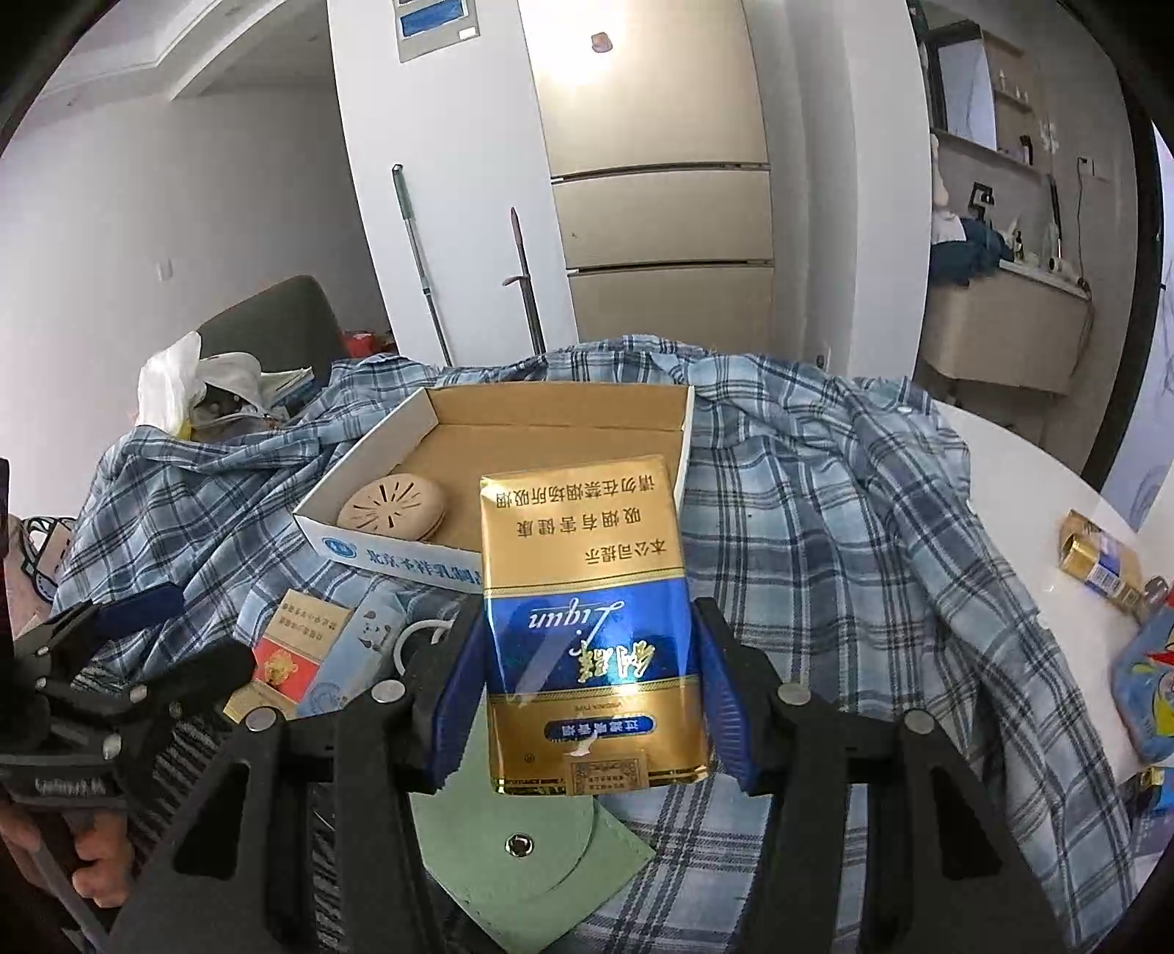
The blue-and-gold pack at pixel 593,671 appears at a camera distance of 103 millimetres.
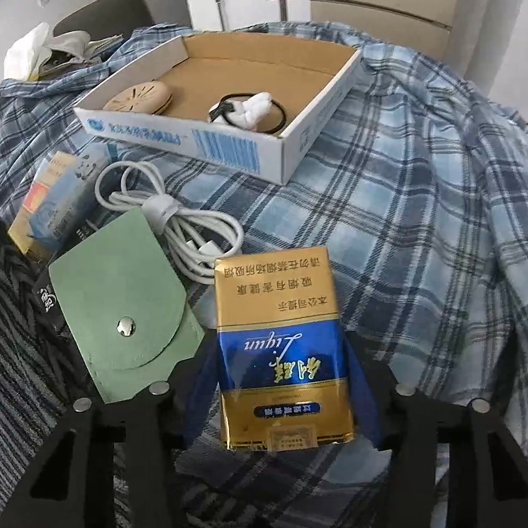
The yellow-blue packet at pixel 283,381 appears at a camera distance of 101 millimetres.
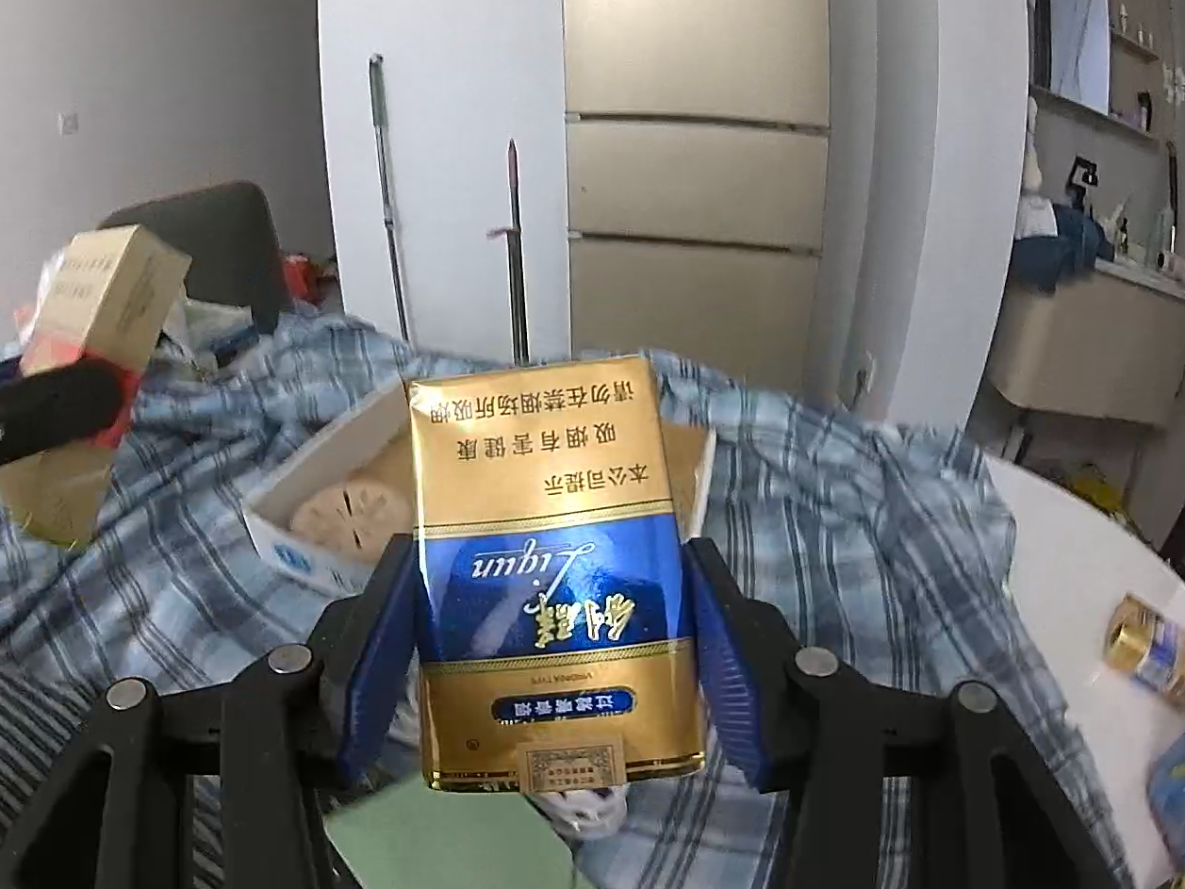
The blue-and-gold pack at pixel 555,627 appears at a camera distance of 101 millimetres.
